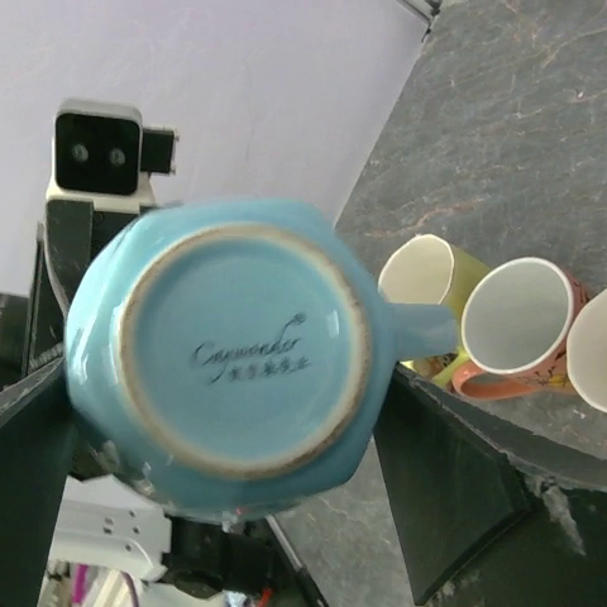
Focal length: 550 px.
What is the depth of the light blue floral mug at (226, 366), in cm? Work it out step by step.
True size ≈ 6.4 cm
Edges: (134, 488), (331, 228)
Size in pixels = √((331 − 134)² + (488 − 228)²) = 326 px
Depth = focal length × true size ÷ size in pixels = 550 × 6.4 ÷ 326 = 10.8 cm
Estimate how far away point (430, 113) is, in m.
0.70
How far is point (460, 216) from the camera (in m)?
0.58
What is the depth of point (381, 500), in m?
0.54
